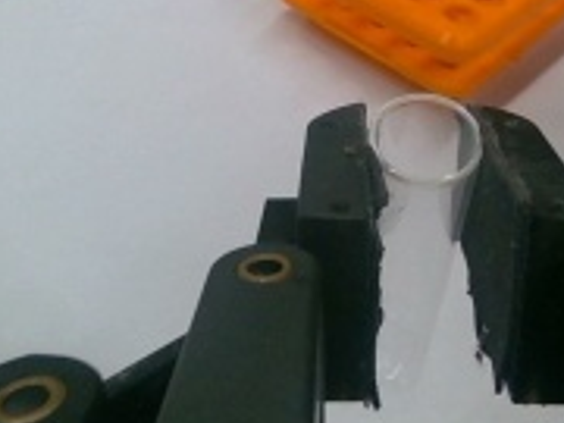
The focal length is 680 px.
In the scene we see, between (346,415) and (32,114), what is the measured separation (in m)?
0.198

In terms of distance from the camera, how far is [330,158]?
0.093m

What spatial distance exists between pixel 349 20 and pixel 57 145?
0.508 ft

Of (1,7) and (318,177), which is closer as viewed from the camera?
(318,177)

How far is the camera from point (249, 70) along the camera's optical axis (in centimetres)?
34.6

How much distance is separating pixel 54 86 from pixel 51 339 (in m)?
0.139

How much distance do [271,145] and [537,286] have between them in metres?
0.240

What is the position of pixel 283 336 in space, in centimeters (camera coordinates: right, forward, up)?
(0.0, 6.4, -1.1)

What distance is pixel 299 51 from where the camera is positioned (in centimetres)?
35.8

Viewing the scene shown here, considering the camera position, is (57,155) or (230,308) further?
(57,155)

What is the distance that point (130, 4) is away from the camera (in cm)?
38.1

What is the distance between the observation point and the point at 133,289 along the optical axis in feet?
0.863

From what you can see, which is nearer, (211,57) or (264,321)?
(264,321)

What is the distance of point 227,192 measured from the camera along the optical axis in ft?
0.964

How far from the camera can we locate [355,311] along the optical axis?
0.269 feet

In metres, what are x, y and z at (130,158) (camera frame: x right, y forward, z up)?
(-0.066, 0.306, 0.024)

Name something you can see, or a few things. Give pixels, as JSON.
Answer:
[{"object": "clear test tube", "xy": [415, 189]}]

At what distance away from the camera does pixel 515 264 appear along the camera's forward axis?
7.9 centimetres
